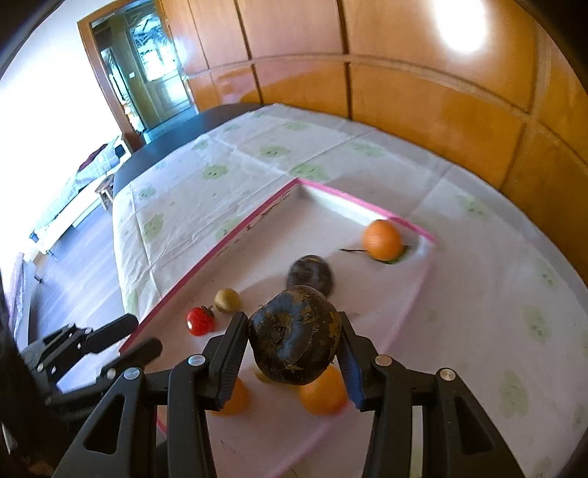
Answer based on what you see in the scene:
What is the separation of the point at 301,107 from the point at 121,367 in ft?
2.22

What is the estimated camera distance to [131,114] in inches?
103.60

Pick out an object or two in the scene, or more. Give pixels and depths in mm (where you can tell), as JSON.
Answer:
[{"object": "tray", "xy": [222, 245], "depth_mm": 235}, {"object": "doorway", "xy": [146, 74]}]

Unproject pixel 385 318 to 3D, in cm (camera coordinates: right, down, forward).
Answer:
(8.6, 5.6, 18.5)

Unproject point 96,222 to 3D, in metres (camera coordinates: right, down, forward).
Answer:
(-1.797, -0.320, 1.516)

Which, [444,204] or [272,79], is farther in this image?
[272,79]

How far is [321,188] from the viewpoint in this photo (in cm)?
26.0

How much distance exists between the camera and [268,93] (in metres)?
0.59

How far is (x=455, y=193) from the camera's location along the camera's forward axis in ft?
0.86

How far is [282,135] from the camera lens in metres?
0.42

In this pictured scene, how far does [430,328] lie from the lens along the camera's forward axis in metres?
0.17

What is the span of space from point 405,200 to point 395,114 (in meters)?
0.23

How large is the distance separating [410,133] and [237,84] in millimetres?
676

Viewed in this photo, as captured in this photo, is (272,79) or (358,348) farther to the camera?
(272,79)

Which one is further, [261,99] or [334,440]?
[261,99]

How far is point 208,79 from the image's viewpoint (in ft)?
2.56

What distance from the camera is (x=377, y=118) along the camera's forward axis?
1.292 ft

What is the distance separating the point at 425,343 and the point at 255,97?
33.41 inches
